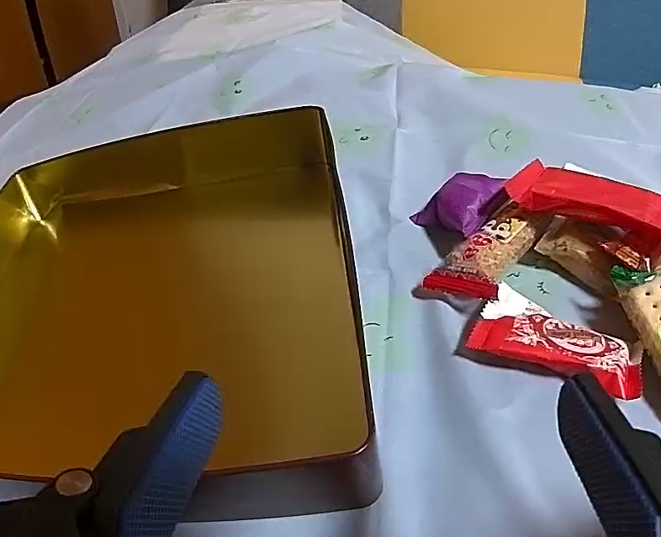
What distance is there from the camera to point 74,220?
398mm

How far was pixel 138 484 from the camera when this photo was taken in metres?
0.08

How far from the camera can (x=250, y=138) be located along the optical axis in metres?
0.38

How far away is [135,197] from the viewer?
407 millimetres

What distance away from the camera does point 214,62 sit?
568mm

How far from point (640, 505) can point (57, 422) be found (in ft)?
0.93

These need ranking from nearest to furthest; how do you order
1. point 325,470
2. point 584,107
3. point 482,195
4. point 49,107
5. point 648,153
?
point 325,470 → point 482,195 → point 648,153 → point 584,107 → point 49,107

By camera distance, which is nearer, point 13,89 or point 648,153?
point 648,153

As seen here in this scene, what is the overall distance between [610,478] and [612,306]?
225 millimetres

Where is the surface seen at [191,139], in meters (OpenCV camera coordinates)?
(-0.109, -0.097, 0.380)

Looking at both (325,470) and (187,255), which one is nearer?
(325,470)

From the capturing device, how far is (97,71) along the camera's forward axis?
67.7 cm

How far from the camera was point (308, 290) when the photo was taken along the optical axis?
0.31m

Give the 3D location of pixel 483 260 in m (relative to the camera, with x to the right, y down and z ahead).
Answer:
(0.083, -0.004, 0.271)

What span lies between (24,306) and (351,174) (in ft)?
0.87

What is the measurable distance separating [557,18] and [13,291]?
1.01m

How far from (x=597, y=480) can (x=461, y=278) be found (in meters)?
0.19

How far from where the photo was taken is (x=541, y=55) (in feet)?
3.04

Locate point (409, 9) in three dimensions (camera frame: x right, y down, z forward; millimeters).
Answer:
(151, -518, 934)

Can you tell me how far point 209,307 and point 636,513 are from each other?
271 millimetres

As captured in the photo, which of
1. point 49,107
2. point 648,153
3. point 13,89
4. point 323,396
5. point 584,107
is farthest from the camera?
point 13,89

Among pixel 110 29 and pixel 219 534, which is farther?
pixel 110 29

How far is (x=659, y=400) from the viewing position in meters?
0.22
